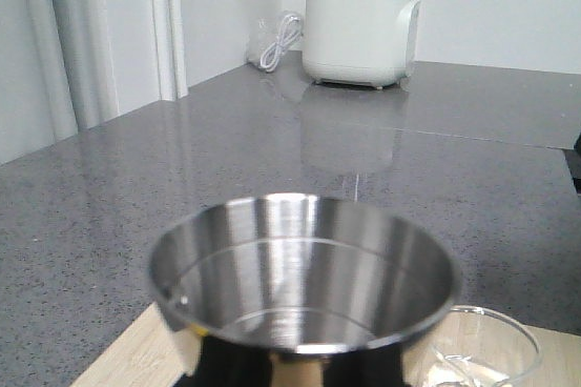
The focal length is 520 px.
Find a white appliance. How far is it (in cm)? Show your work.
Location: (358, 41)
Endpoints: (304, 44), (414, 44)
Apparent size = 414 - 304 = 110 px
Physical size ~ 20.9 cm
Depth = focal length * physical size / apparent size = 520 * 20.9 / 110 = 98.8 cm
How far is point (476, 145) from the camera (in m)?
0.718
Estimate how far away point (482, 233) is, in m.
0.488
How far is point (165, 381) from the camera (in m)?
0.287
